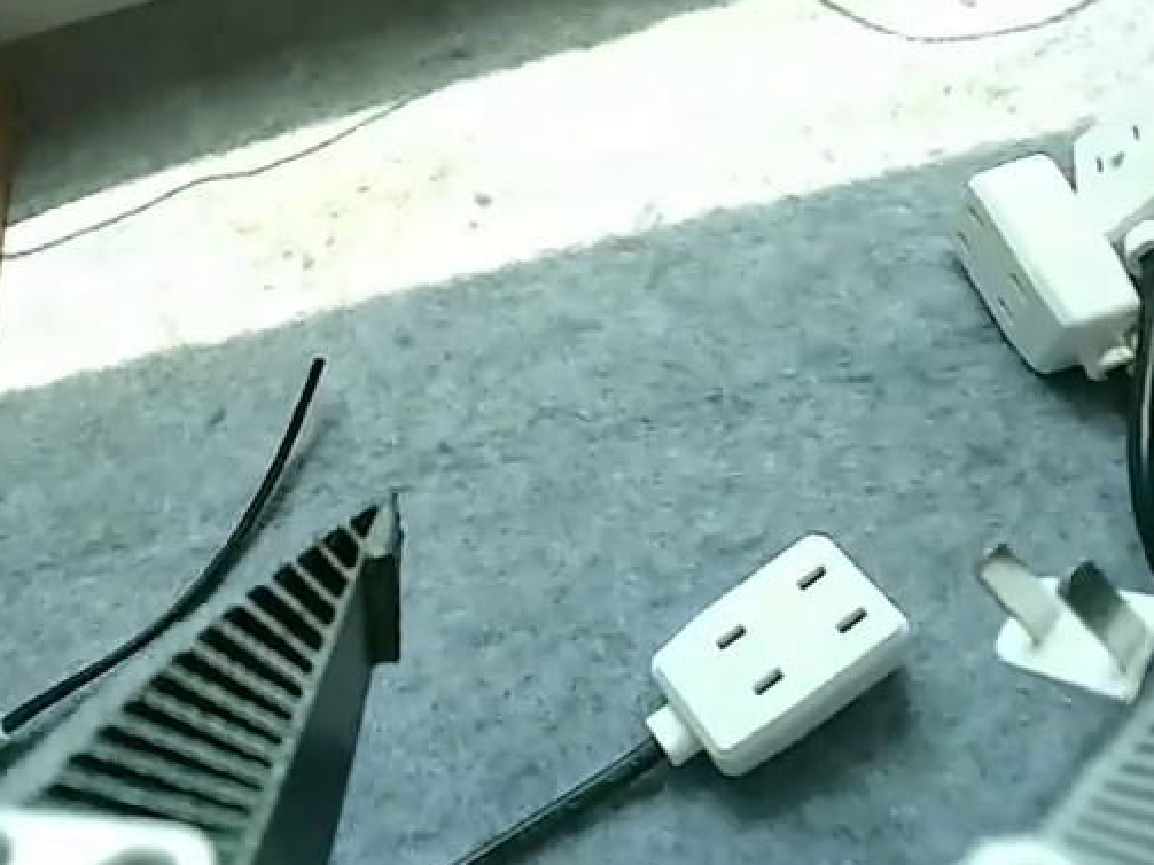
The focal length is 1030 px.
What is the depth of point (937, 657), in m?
0.231
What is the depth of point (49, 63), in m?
0.473
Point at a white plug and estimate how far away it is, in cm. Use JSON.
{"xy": [806, 634], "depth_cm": 22.1}
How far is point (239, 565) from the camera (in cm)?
29.1
